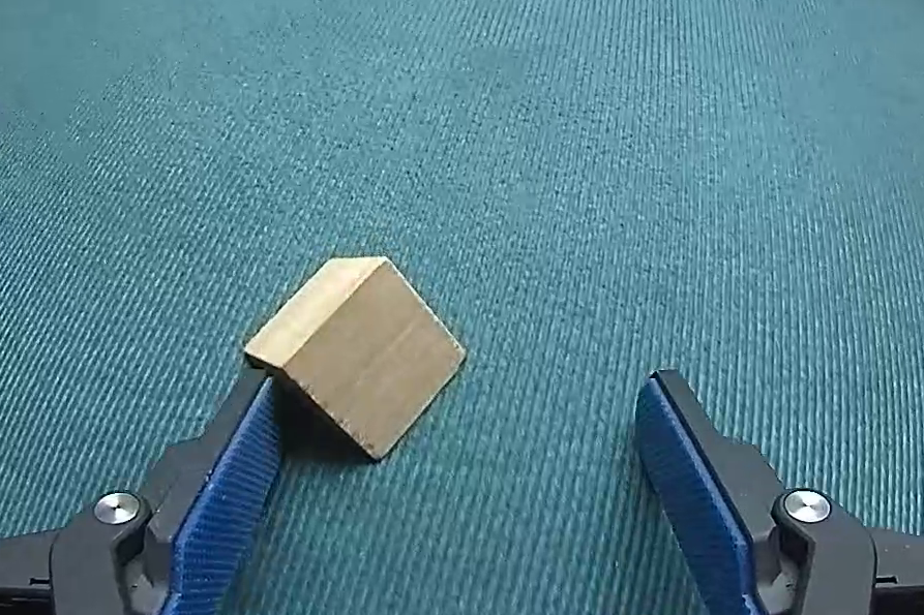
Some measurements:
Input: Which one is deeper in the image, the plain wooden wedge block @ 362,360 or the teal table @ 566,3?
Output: The teal table is deeper.
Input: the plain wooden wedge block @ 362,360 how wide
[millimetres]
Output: I'd put it at 34 millimetres.
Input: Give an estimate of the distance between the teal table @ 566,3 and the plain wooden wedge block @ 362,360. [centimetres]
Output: Roughly 14.2 centimetres in a straight line.
